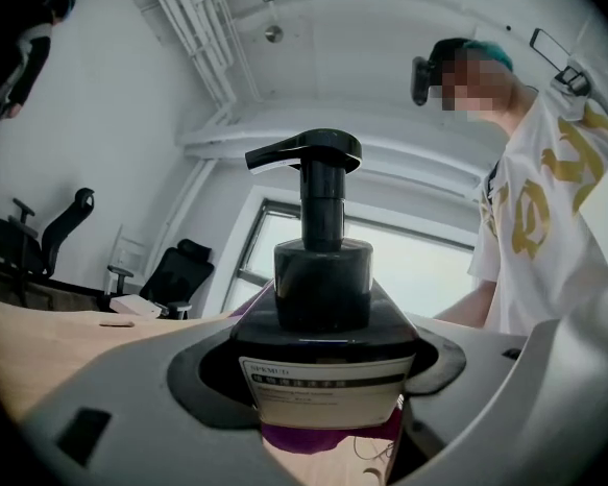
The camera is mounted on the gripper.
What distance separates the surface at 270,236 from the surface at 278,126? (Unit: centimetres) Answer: Roughly 108 cm
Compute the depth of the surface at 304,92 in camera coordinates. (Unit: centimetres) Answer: Roughly 160 cm
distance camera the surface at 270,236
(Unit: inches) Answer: Roughly 68 in
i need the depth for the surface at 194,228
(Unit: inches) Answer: Roughly 62 in
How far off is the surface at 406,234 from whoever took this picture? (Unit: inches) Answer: Roughly 54 in
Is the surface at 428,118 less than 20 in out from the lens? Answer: No
